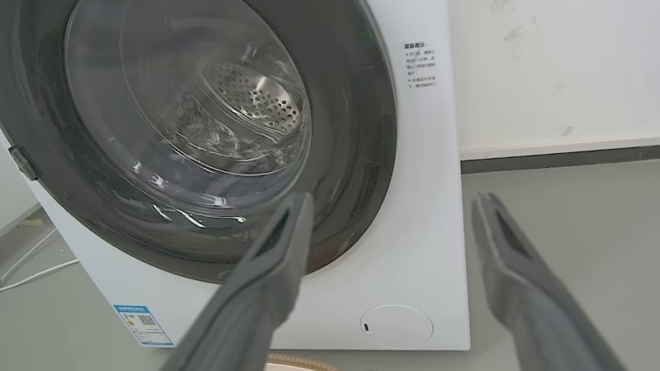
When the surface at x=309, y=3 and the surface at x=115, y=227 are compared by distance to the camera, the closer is the surface at x=309, y=3.
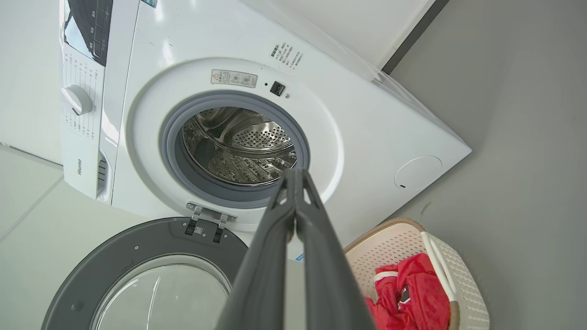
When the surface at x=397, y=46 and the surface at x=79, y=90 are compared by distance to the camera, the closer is the surface at x=79, y=90.
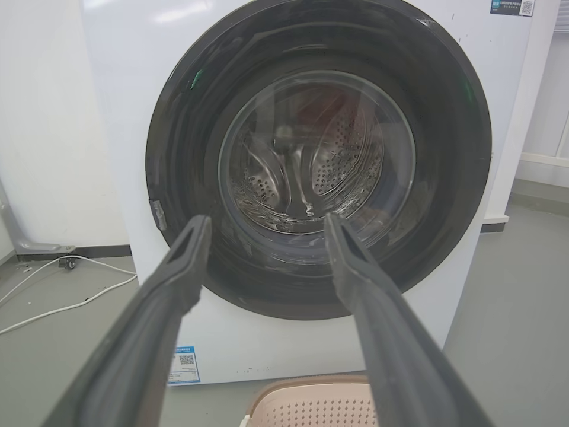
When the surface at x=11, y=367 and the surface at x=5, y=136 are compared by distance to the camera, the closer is the surface at x=11, y=367.
